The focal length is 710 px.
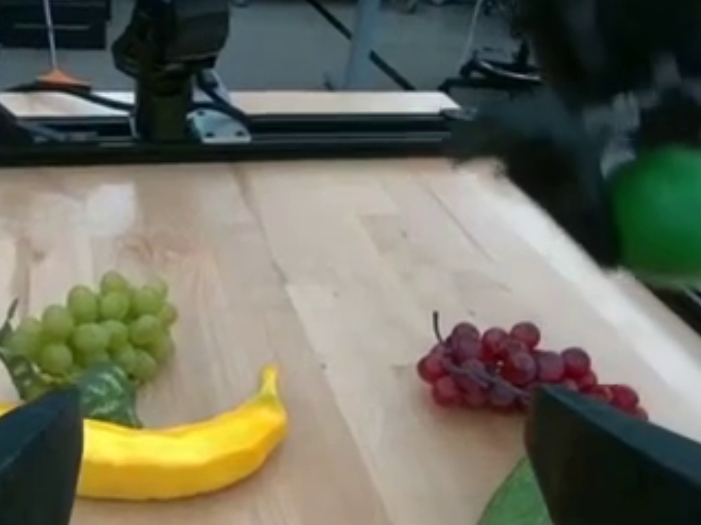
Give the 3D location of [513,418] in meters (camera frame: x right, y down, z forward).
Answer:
(0.099, 0.098, 0.460)

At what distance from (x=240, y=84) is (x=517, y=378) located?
2857mm

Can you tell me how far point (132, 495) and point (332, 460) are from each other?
4.58 inches

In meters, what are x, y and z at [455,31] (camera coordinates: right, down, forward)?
(0.582, -1.321, 4.280)

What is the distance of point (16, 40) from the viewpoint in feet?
10.436

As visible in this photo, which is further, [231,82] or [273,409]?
[231,82]

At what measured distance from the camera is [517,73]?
135.39 inches

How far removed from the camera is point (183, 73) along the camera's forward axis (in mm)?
646

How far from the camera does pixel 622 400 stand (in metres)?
0.446

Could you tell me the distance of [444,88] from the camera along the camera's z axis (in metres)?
3.452

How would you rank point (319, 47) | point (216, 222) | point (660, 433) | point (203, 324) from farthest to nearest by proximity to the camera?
point (319, 47) → point (216, 222) → point (203, 324) → point (660, 433)

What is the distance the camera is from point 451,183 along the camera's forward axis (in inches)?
28.78

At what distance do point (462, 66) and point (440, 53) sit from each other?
0.642 ft

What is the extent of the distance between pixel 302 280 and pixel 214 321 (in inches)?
3.44

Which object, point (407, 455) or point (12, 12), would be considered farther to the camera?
point (12, 12)

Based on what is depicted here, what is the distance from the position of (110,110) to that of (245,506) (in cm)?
50.6

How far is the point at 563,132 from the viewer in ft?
1.184

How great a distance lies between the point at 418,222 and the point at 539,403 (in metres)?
0.549

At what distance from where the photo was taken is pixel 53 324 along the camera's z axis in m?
0.369

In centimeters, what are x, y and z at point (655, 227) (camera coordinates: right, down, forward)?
(14.4, -1.6, 36.8)

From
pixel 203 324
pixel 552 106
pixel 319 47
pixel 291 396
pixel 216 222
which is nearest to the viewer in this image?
pixel 552 106

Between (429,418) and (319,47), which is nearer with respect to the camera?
(429,418)

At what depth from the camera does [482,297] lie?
571mm
